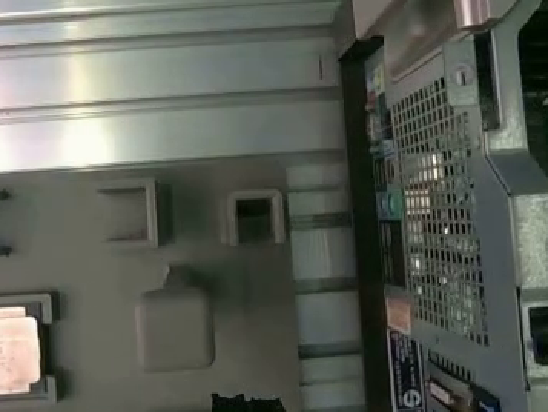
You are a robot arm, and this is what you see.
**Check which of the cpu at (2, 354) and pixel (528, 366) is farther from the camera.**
cpu at (2, 354)

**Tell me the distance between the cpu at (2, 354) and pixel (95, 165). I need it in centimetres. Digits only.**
12.3

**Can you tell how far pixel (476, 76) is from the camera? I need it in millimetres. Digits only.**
233

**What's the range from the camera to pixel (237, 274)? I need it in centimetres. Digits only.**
36.9

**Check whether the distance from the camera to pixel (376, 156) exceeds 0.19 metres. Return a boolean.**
True

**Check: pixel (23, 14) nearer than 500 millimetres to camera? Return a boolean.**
True

